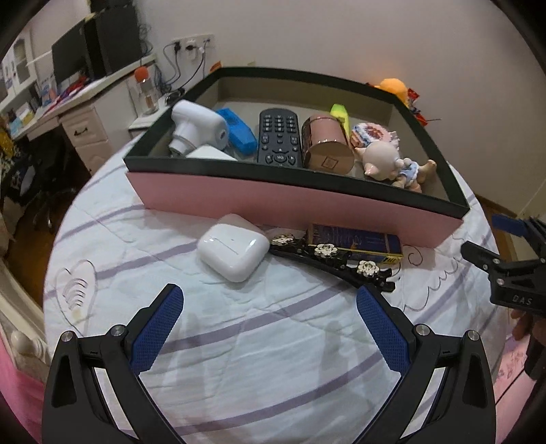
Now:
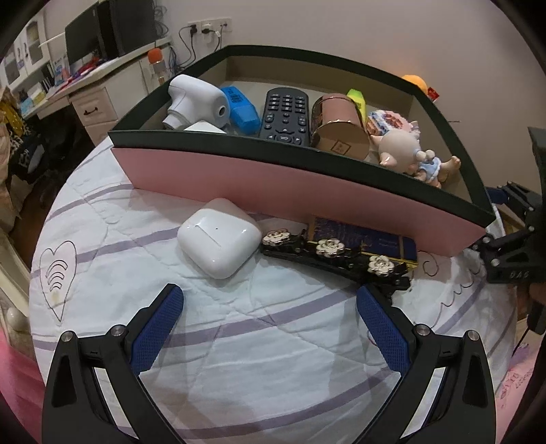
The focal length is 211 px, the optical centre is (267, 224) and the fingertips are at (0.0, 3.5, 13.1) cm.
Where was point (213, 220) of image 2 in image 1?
[228, 233]
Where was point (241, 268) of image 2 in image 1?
[255, 271]
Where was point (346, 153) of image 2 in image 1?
[335, 167]
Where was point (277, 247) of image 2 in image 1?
[284, 247]
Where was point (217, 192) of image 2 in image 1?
[227, 209]
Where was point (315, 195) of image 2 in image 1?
[312, 206]
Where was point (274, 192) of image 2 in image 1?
[278, 206]
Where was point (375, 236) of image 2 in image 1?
[363, 236]
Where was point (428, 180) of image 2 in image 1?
[408, 183]
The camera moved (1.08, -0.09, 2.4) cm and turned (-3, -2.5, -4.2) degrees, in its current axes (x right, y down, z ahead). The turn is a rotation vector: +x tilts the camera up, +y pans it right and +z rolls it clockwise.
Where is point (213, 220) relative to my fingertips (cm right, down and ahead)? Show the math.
Match in image 1: (228, 233)
Lens distortion: small
Corrected for the turn = (228, 233) rotated by (3, 2.5, 4.2) degrees = (237, 219)
Shift in x = 237 - 213 = 24 px
Pixels from centre = 237 - 267 = -30 px
Depth = (focal length × move right - pixels from centre × move ahead) / shift = (211 × 1.08 - (-30) × 2.4) / 24 = (227.88 - (-72)) / 24 = 299.88 / 24 = 12.5 cm
Right of the camera = (x - centre x) × depth / focal length = (213 - 267) × 12.5 / 211 = -3.2 cm
Down from the camera = (y - centre y) × depth / focal length = (220 - 224) × 12.5 / 211 = -0.2 cm
Offset = (right, down, depth) - fingertips = (-3.2, -0.2, 12.5) - (0.0, 3.5, 13.1) = (-3.2, -3.7, -0.6) cm
Would the fingertips close on that exact spot? no
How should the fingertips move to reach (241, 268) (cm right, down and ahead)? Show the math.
Match in image 1: (255, 271)
Lens distortion: small
Corrected for the turn = (255, 271) rotated by (3, 2.5, 4.2) degrees = (261, 259)
Shift in x = 261 - 241 = 20 px
Pixels from centre = 261 - 267 = -6 px
Depth = (focal length × move right - pixels from centre × move ahead) / shift = (211 × 1.08 - (-6) × 2.4) / 20 = (227.88 - (-14.4)) / 20 = 242.28 / 20 = 12.1 cm
Right of the camera = (x - centre x) × depth / focal length = (241 - 267) × 12.1 / 211 = -1.5 cm
Down from the camera = (y - centre y) × depth / focal length = (268 - 224) × 12.1 / 211 = 2.5 cm
Offset = (right, down, depth) - fingertips = (-1.5, 2.5, 12.1) - (0.0, 3.5, 13.1) = (-1.5, -1.0, -1.0) cm
Would the fingertips close on that exact spot? maybe
